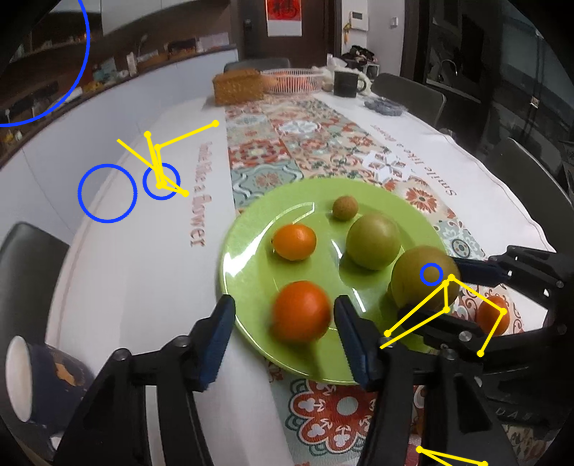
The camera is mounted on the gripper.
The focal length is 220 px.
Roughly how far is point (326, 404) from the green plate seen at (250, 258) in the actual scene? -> 13.5 cm
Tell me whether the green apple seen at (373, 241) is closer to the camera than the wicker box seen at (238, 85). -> yes
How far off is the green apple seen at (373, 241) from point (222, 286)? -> 12.5 cm
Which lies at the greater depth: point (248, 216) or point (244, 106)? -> point (244, 106)
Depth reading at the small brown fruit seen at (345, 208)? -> 21.6 cm
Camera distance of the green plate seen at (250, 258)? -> 19.0 cm
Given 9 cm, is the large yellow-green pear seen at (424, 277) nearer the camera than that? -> no
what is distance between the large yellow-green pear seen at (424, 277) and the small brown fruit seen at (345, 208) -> 12.1 cm
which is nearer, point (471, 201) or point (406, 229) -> point (406, 229)
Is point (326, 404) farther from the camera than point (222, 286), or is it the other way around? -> point (222, 286)
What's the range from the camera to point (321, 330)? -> 13.0 cm
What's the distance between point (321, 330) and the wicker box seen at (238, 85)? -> 70.4 cm
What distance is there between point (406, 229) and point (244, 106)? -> 57.7 cm
